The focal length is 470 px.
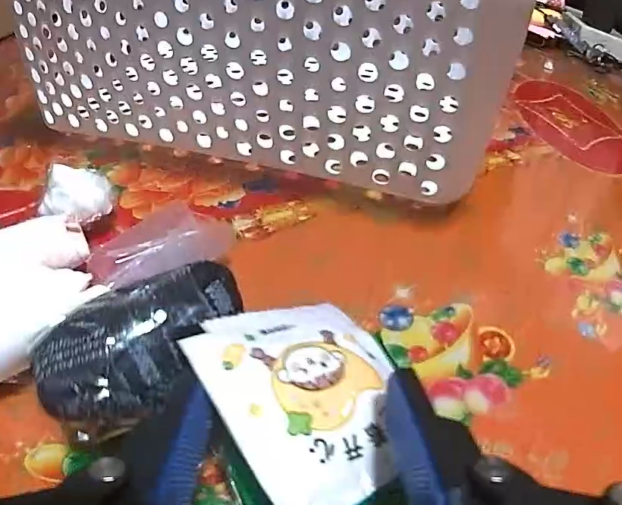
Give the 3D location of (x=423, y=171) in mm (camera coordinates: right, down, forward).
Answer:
(52, -38, 210)

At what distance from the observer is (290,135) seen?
0.217 m

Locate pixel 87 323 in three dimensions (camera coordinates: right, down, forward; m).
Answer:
(-0.063, 0.020, 0.120)

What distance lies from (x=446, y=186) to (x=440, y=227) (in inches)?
0.87

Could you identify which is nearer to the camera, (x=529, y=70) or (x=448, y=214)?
(x=448, y=214)

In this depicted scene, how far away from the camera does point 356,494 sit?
0.101 meters

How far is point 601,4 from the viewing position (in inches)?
20.32

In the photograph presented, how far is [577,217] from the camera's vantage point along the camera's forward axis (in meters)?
0.243

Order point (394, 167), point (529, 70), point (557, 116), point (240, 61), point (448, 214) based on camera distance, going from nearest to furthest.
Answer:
point (240, 61) < point (394, 167) < point (448, 214) < point (557, 116) < point (529, 70)

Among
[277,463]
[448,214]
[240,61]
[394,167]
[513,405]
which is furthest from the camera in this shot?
[448,214]

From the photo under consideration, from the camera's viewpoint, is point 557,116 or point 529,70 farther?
point 529,70

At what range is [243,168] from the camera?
252mm

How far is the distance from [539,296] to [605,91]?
1.235ft

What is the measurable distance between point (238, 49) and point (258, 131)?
0.045 m

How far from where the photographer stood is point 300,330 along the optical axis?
5.10 inches

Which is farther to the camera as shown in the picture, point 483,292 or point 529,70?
point 529,70

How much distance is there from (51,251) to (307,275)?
0.352 ft

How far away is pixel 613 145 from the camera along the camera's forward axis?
12.64 inches

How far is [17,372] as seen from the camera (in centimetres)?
13.9

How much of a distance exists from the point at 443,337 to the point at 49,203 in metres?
0.184

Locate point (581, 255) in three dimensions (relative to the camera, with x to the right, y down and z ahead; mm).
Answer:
(144, 2, 218)

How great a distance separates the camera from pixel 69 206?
7.48 inches

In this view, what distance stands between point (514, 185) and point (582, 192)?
0.171 feet
